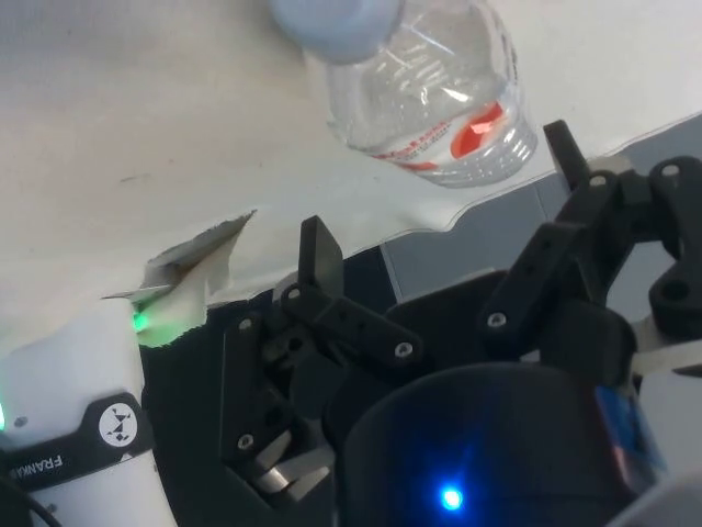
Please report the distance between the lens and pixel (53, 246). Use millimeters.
445 millimeters

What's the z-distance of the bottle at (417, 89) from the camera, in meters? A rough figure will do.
0.21 meters

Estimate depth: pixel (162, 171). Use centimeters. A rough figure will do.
37 centimeters

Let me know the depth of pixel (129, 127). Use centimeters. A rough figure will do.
30 centimeters

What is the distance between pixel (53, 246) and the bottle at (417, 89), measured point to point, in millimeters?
325 millimeters

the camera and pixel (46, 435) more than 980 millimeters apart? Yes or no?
no

